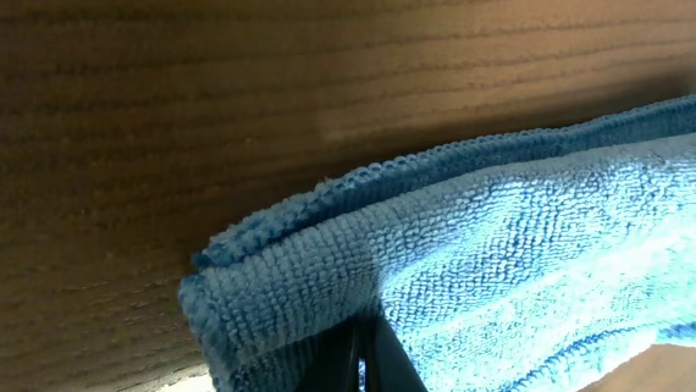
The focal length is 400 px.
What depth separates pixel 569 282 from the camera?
11.9cm

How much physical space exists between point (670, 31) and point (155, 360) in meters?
0.17

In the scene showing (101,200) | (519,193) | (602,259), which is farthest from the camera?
(602,259)

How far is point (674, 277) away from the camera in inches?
5.73

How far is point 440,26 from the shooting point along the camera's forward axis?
0.08 metres

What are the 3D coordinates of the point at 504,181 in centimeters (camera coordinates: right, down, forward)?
(3.6, -0.3, 9.1)

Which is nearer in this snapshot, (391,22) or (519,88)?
(391,22)

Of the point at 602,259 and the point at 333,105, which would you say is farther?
the point at 602,259

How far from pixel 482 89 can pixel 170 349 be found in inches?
3.46

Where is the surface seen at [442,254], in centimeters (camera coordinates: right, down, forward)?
(2.2, 1.4, 9.1)

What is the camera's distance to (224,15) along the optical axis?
6.2 cm

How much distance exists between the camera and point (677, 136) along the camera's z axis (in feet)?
0.38

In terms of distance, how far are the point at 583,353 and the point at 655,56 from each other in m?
0.10

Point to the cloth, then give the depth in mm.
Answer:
(515, 270), 101 mm

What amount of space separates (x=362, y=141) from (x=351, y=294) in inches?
1.25

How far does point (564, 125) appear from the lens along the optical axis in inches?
4.36

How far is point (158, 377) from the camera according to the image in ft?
0.26

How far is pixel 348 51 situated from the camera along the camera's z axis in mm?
74
